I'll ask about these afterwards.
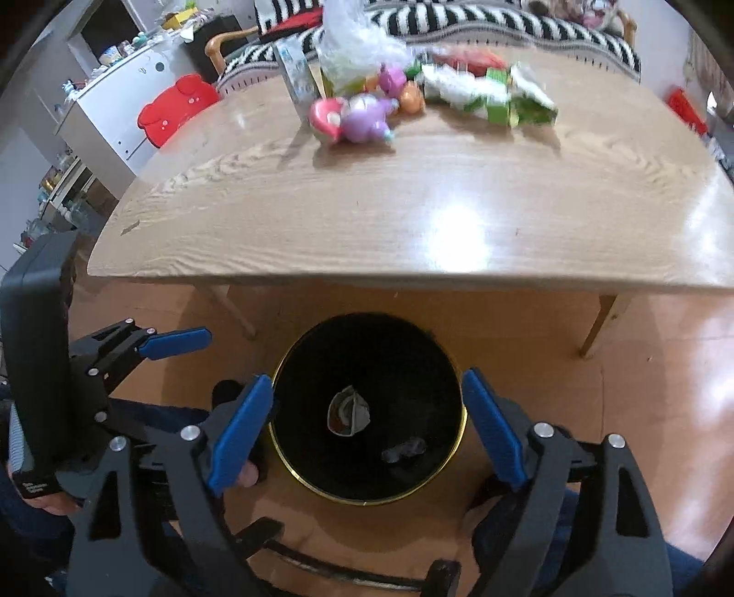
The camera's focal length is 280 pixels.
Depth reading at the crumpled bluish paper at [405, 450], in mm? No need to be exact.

431

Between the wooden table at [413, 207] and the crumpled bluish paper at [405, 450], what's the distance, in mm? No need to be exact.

408

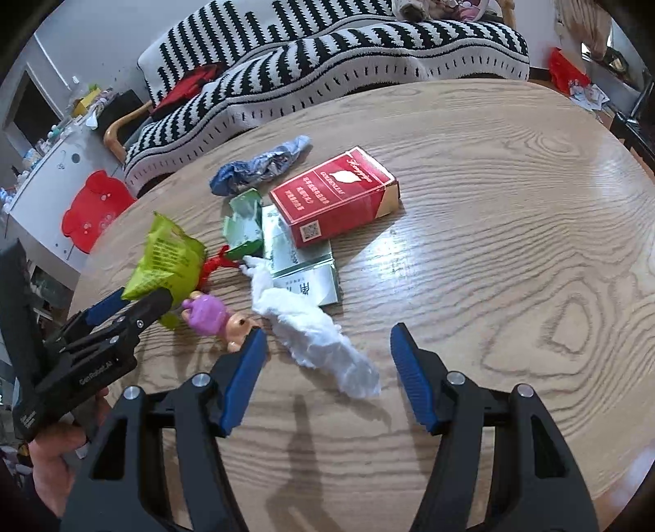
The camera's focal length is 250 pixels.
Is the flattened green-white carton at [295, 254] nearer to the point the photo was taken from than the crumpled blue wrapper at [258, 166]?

Yes

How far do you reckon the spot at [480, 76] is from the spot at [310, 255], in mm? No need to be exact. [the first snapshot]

285

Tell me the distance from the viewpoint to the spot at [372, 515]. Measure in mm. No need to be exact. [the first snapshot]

445

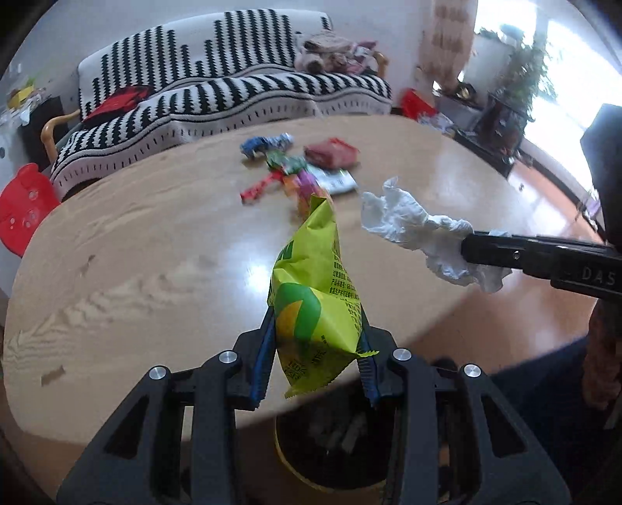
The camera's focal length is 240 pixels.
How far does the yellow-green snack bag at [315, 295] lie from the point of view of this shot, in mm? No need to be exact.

91

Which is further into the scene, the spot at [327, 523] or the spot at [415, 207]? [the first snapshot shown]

spot at [327, 523]

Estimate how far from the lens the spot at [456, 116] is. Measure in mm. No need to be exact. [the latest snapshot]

1918

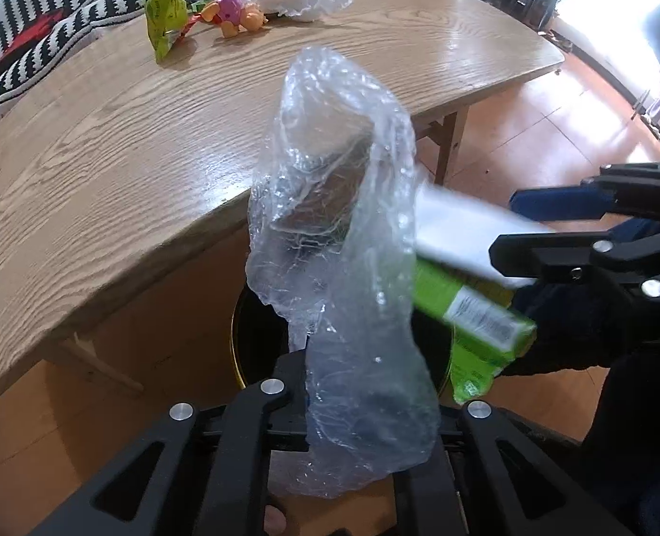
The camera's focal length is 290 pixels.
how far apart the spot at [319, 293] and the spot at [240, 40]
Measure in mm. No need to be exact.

256

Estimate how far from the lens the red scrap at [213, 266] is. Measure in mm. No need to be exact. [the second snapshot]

206

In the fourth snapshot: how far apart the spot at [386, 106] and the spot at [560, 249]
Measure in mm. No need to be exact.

82

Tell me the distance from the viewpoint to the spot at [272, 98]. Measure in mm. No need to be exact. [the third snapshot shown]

786

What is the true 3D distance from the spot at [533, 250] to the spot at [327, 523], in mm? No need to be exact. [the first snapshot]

614

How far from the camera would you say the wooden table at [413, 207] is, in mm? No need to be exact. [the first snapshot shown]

177

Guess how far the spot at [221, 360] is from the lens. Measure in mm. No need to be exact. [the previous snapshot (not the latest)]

74

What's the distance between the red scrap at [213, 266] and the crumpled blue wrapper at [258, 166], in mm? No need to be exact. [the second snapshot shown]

118

